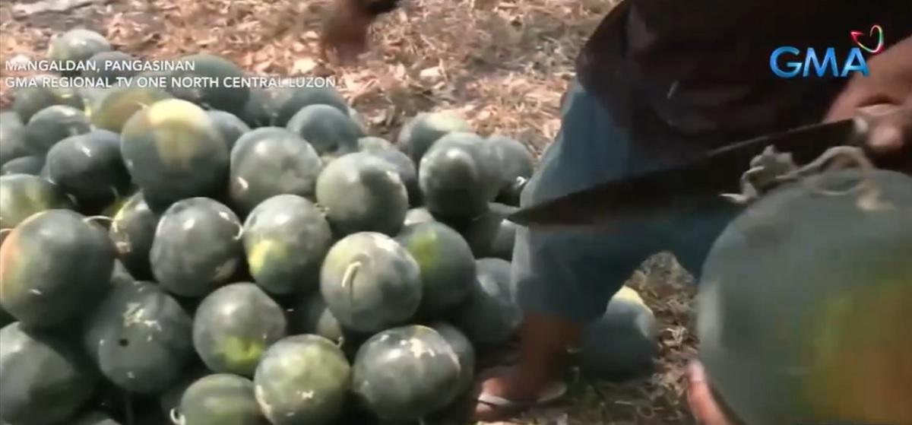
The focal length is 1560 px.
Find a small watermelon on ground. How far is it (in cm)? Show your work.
Location: (140, 337)
Endpoints: (115, 287), (165, 388)
Apparent size = √((165 - 115)² + (388 - 287)²) = 113 px
True size ≈ 22.0 cm
Depth = focal length · true size / apparent size = 1560 · 22.0 / 113 = 303.7 cm
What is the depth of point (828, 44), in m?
2.607
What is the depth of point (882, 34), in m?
2.577
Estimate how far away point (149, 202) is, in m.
3.188
